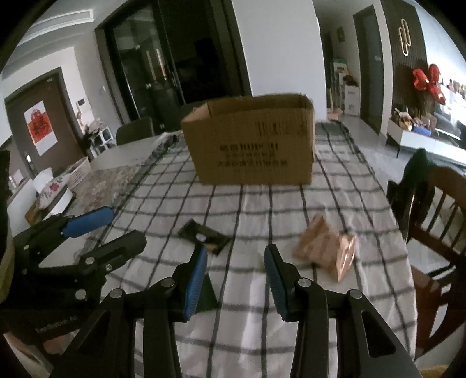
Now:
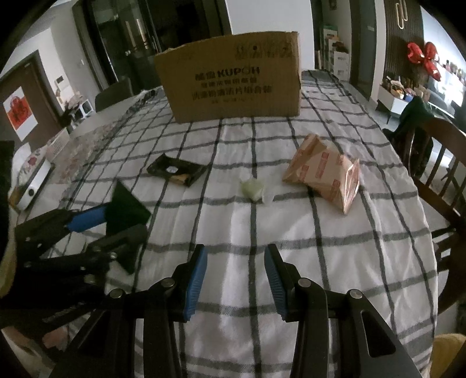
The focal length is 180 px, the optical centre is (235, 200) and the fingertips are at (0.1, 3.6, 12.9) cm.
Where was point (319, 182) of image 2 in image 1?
[320, 259]
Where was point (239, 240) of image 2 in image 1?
[256, 302]
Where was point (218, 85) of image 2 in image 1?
[240, 156]
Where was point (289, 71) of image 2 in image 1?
[303, 148]
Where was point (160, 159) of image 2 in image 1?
[188, 223]
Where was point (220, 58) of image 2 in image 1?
[243, 133]
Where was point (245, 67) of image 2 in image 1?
[265, 143]
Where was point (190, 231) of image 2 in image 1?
[218, 293]
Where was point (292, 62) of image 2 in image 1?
[307, 139]
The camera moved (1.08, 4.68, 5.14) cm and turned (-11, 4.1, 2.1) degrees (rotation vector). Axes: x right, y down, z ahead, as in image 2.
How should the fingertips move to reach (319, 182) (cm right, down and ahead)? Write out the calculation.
In image 1: (320, 259)
Lens distortion: too large to triangulate
Depth by eye ≈ 15.8 cm
Right of the camera ≈ 8.0 cm
Down from the camera ≈ -1.7 cm
From the fingertips = (right, down, depth) - fingertips = (8.0, -1.7, 15.8) - (0.1, 3.6, 12.9) = (7.9, -5.3, 2.9) cm
Between the fingers? no
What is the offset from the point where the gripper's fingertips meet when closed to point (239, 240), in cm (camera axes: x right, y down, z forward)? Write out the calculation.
In image 1: (256, 302)
Lens distortion: too large to triangulate
Depth by eye ≈ 15.9 cm
Right of the camera = (x - centre x) * depth / focal length = (239 - 235) * 15.9 / 180 = 0.4 cm
Down from the camera = (y - centre y) * depth / focal length = (240 - 200) * 15.9 / 180 = 3.5 cm
From the fingertips = (right, down, depth) - fingertips = (0.4, 3.5, 15.9) - (0.1, 3.6, 12.9) = (0.3, -0.1, 3.0) cm
Between the fingers? no
